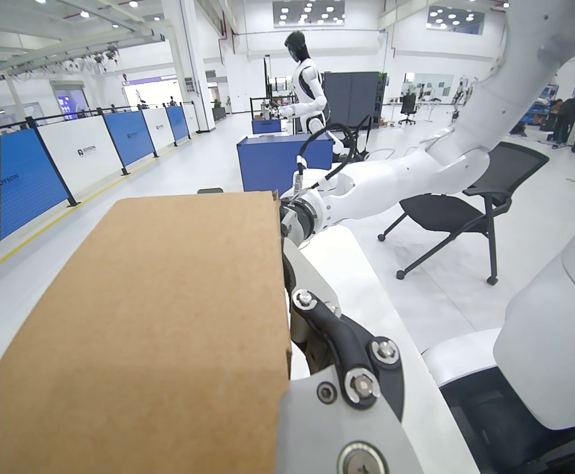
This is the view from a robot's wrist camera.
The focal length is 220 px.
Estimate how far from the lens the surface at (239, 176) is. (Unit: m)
~3.367 m

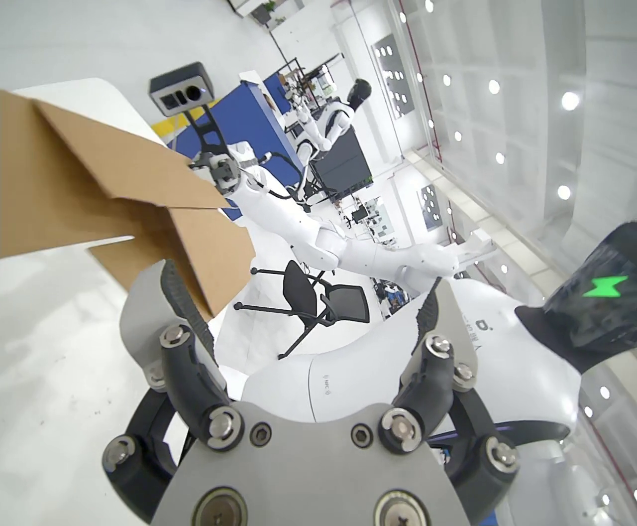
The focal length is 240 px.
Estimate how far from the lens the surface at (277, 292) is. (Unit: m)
~2.329 m

